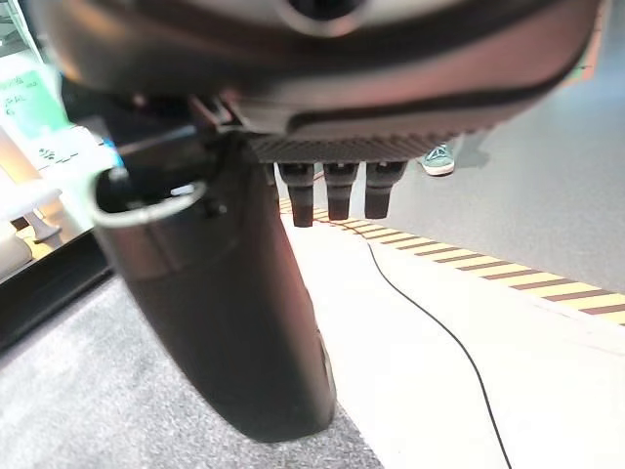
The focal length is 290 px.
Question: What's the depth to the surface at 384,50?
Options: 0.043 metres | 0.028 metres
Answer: 0.043 metres

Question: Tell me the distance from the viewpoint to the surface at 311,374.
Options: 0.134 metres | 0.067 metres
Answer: 0.067 metres

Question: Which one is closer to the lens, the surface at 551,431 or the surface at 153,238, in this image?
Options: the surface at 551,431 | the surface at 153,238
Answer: the surface at 153,238

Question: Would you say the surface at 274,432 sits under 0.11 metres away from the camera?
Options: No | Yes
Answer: Yes

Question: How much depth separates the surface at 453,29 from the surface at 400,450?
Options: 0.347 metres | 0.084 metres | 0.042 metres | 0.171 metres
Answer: 0.347 metres

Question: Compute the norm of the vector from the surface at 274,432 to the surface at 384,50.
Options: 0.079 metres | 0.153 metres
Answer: 0.079 metres

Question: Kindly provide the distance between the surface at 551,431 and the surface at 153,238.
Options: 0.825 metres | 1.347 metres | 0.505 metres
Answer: 0.505 metres

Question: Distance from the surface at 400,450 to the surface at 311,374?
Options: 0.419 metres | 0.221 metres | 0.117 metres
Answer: 0.419 metres

